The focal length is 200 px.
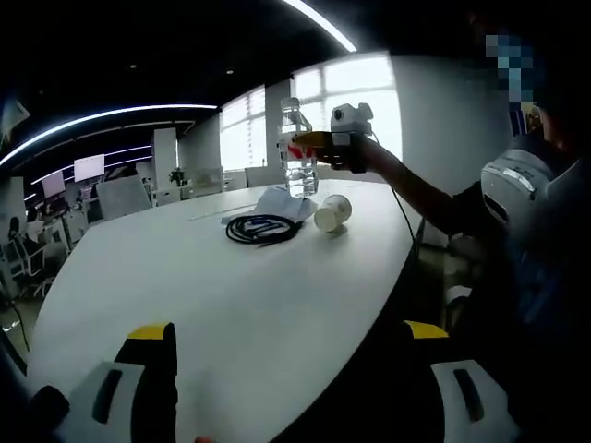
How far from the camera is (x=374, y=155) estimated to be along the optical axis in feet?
1.119

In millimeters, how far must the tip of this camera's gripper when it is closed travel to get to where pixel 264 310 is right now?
74

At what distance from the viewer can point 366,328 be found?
15.4 centimetres

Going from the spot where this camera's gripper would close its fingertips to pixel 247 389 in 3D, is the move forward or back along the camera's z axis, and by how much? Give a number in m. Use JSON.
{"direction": "back", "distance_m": 0.024}

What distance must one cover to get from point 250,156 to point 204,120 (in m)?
2.507

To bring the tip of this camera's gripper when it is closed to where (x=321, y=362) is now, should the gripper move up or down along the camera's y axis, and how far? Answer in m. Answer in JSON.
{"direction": "down", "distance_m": 0.050}

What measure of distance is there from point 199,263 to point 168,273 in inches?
2.17

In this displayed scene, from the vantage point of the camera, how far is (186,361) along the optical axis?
0.115 meters

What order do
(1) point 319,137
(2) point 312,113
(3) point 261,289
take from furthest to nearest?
1. (2) point 312,113
2. (1) point 319,137
3. (3) point 261,289

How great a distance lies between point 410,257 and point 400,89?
2.486 metres

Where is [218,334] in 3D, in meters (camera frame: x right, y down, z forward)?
(-0.069, 0.094, 0.151)

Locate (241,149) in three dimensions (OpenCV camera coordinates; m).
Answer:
(-1.320, -2.065, 4.518)

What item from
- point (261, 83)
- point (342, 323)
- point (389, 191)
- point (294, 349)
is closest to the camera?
point (294, 349)

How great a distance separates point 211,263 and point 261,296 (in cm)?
12.1

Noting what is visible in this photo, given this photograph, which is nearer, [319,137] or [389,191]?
[319,137]

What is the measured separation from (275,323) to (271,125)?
13.433ft

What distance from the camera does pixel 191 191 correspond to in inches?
121.97

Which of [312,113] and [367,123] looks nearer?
[367,123]

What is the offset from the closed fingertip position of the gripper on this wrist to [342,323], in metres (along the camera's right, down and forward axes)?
(0.048, 0.035, 0.039)

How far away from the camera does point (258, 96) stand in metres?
3.682

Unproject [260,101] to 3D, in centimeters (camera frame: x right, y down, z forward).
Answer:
(-74.3, -296.8, 367.4)

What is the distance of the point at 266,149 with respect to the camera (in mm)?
3880

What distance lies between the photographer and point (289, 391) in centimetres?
10.0

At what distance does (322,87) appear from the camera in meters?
2.535

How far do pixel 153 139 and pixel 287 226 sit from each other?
21.794 feet

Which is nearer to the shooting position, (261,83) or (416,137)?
(416,137)

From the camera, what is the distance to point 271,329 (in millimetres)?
160
